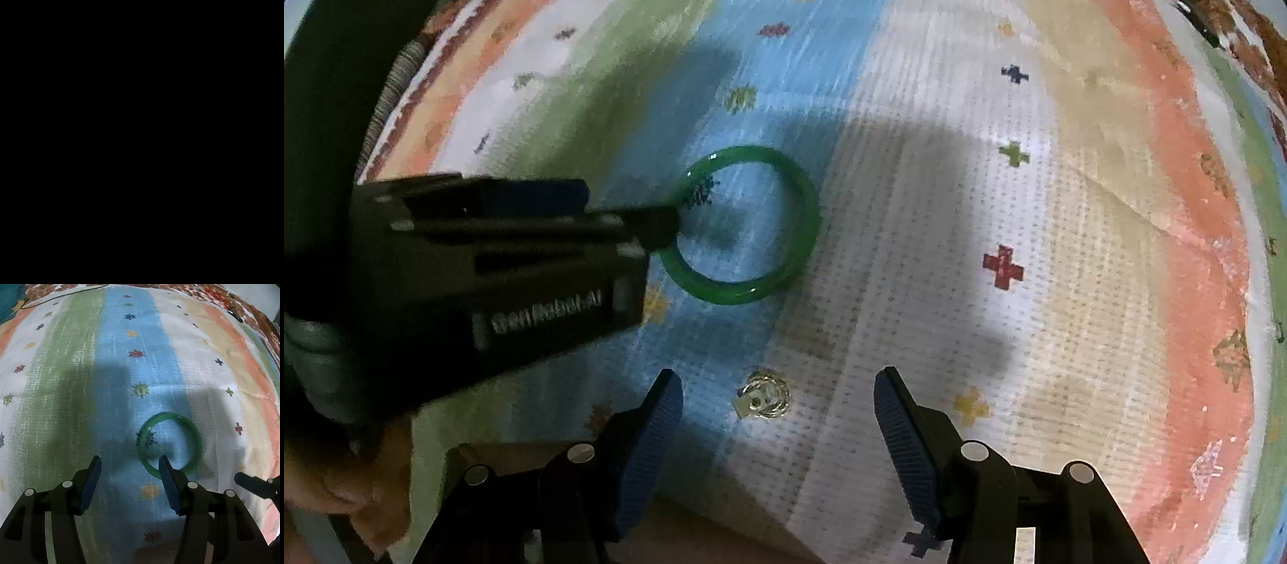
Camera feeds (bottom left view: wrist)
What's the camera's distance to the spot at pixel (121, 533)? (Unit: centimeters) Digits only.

10.9

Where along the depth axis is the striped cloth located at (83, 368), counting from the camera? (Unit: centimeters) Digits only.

15.4

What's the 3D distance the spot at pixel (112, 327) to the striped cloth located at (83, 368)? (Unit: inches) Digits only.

3.9

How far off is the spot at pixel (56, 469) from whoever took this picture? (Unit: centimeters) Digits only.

11.5

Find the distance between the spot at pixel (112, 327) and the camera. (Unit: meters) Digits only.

0.183

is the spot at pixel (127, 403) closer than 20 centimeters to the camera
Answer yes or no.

yes

